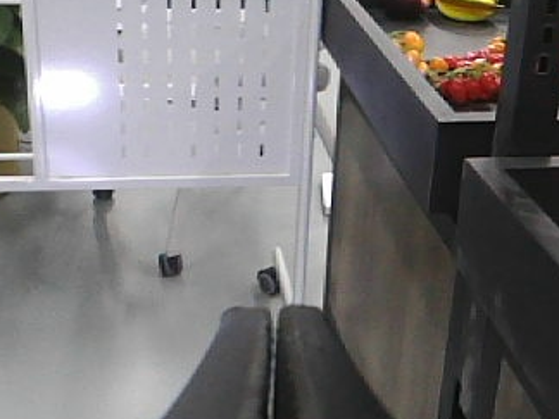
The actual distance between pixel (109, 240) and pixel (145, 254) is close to 0.114 m.
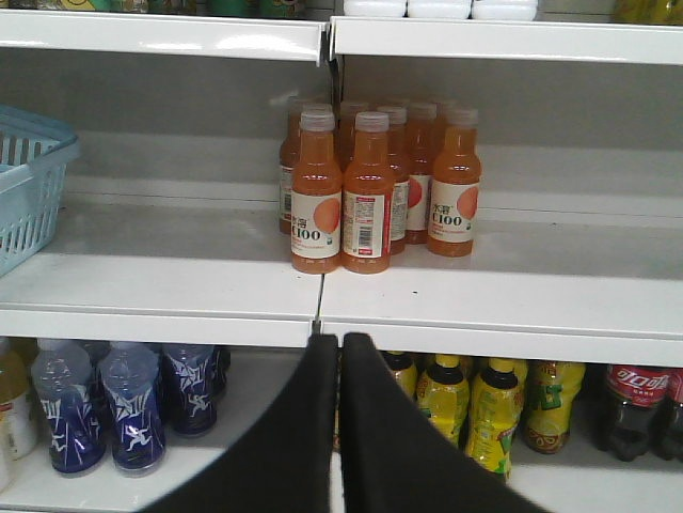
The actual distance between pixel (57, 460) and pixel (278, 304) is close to 0.404 m.
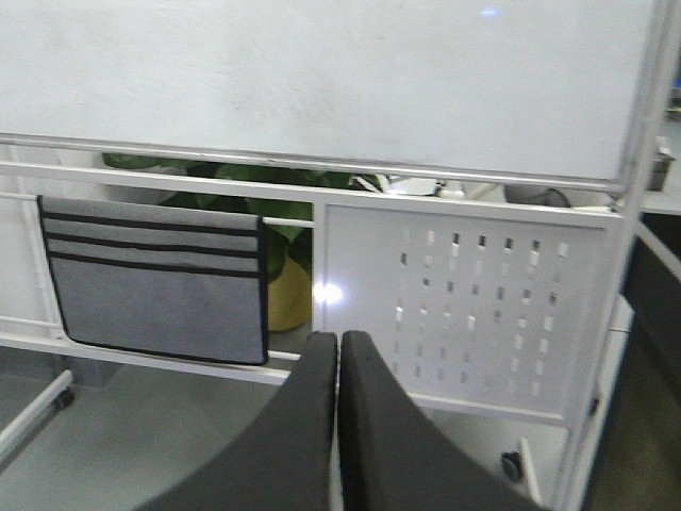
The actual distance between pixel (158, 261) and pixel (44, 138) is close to 0.268 m.
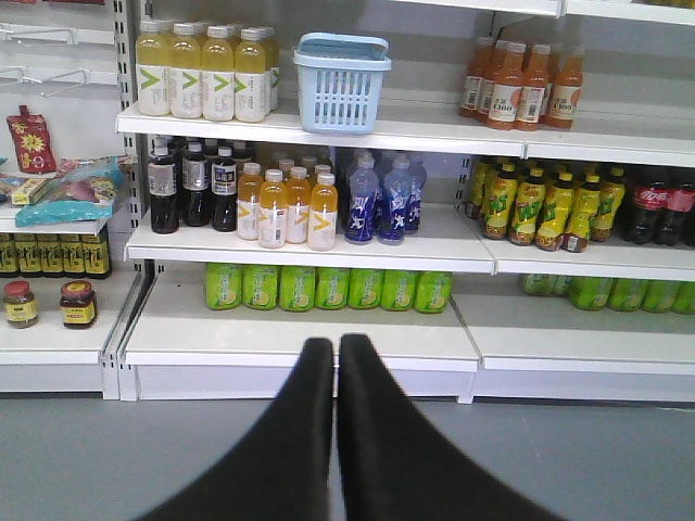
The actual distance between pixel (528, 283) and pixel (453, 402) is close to 0.470 m.
